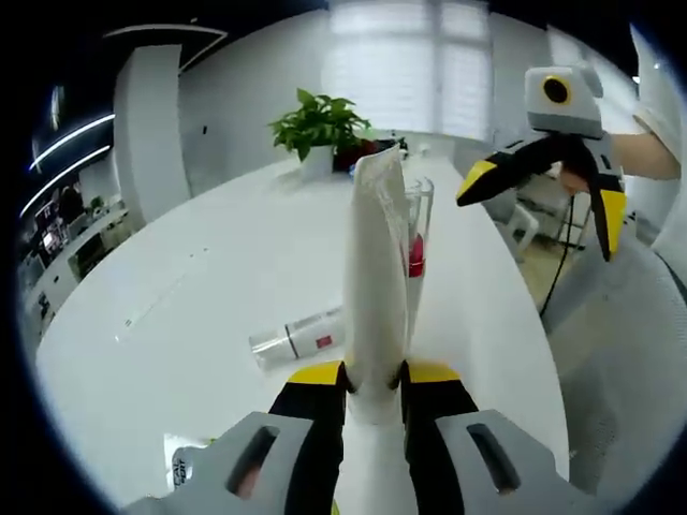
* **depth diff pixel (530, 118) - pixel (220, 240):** -11 in
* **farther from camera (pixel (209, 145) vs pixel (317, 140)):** pixel (209, 145)
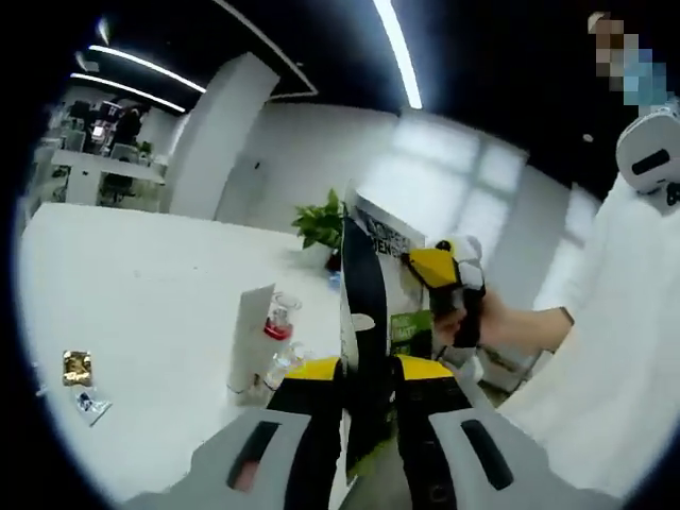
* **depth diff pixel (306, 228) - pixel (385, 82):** -44 in
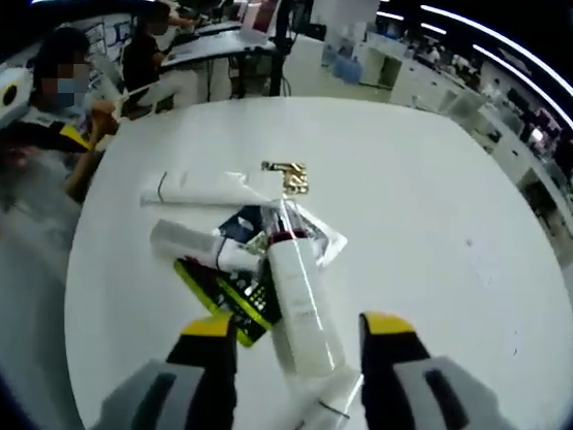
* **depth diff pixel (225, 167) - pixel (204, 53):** -2 in
